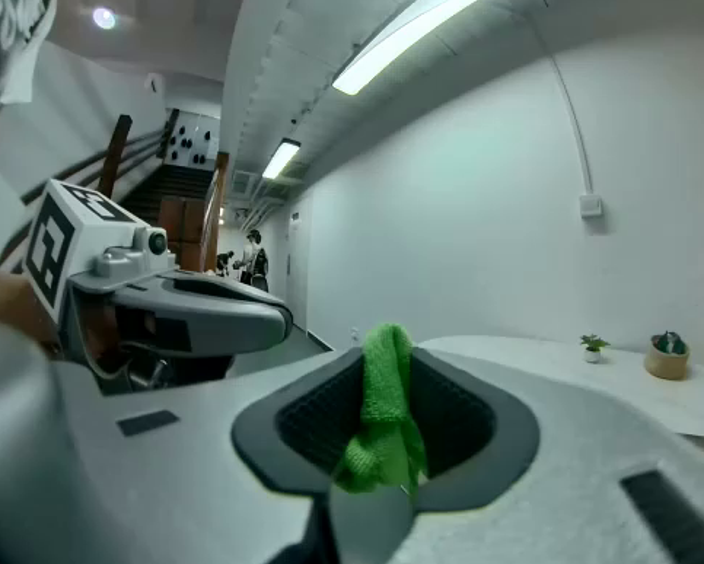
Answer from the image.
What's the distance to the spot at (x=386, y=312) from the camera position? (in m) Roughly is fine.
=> 1.73
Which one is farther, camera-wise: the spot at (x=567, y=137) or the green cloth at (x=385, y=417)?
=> spot at (x=567, y=137)
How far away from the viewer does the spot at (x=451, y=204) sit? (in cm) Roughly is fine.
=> 116
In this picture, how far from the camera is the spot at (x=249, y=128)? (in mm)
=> 2224
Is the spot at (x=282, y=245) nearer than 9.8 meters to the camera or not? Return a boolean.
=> True
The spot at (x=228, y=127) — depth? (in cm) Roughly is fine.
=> 183
